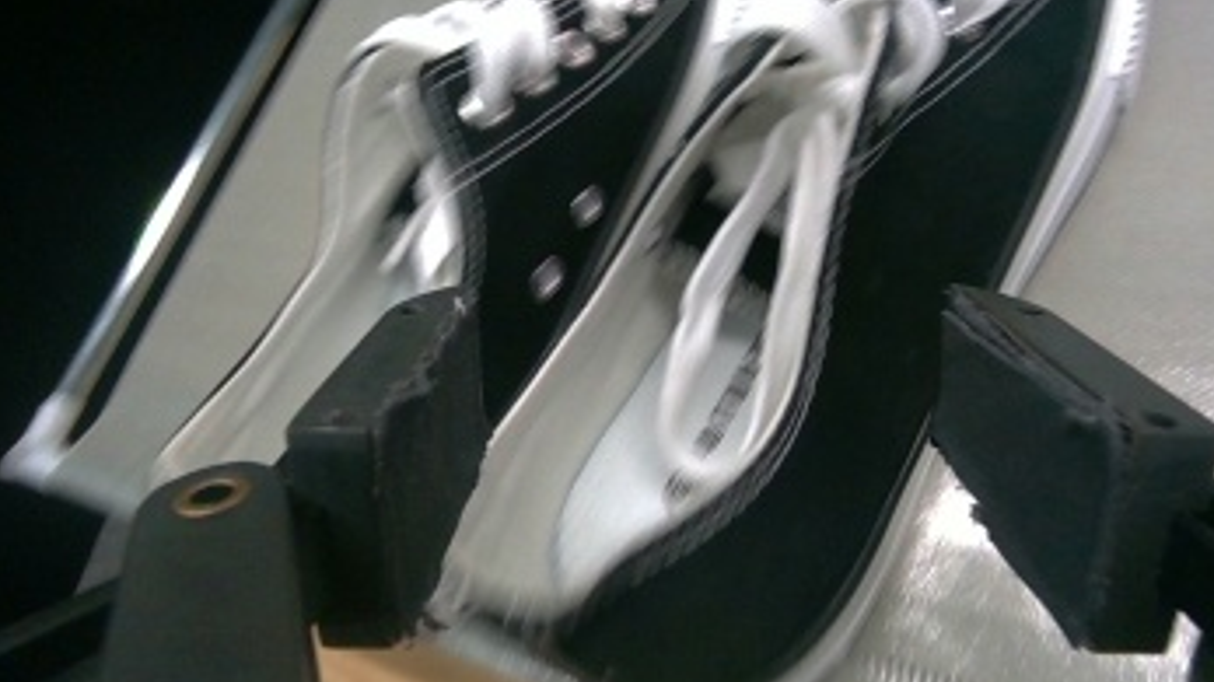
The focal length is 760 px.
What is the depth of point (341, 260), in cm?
18.3
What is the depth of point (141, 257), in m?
0.314
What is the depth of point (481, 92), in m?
0.163
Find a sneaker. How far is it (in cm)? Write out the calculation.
Position in the image: (516, 99)
Endpoints: (331, 116), (603, 261)
Size in pixels = √((603 − 331)² + (261 − 116)²) = 308 px
Actual size ≈ 7.0 cm
Depth = focal length × actual size ÷ size in pixels = 760 × 7.0 ÷ 308 = 17.3 cm
